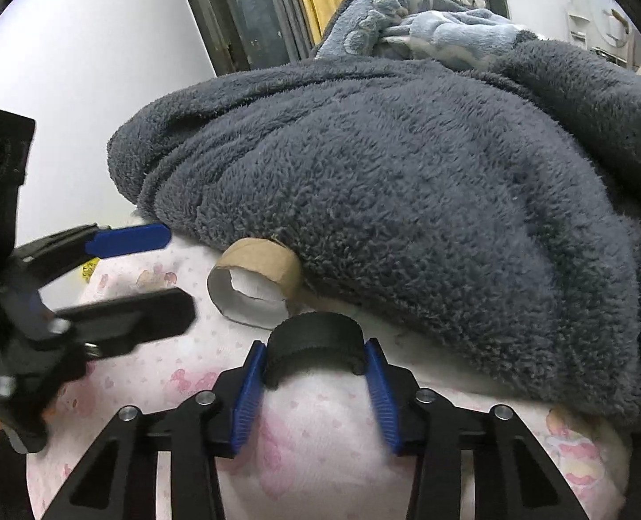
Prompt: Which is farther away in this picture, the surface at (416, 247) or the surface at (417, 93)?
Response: Between the surface at (417, 93) and the surface at (416, 247), the one that lies farther from the camera is the surface at (417, 93).

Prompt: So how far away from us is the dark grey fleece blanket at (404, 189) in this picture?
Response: The camera's distance to the dark grey fleece blanket at (404, 189) comes out to 0.093 meters.

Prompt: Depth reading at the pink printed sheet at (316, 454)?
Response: The distance between the lens and the pink printed sheet at (316, 454) is 0.086 meters.

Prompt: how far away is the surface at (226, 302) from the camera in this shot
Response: In this image, the depth of the surface at (226, 302) is roughly 0.142 meters.

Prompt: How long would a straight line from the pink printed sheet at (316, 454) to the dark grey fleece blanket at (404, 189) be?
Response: The pink printed sheet at (316, 454) and the dark grey fleece blanket at (404, 189) are 0.106 meters apart.

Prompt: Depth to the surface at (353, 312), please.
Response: Seen from the camera, the surface at (353, 312) lies at a depth of 0.132 meters.

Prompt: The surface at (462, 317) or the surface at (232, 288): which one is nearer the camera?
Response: In the comparison between the surface at (462, 317) and the surface at (232, 288), the closer to the camera is the surface at (462, 317).

